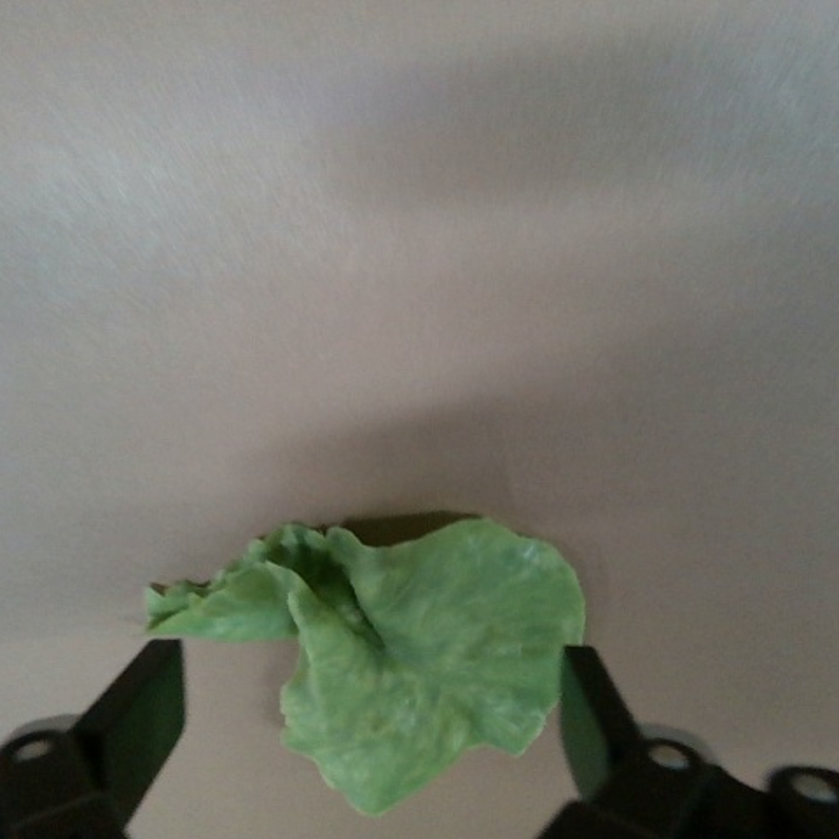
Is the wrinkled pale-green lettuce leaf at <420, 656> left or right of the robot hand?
right
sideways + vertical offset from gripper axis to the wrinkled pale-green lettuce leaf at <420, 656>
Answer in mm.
12 to the right / 22 down
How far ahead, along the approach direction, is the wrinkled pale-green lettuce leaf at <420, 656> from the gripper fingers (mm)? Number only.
66
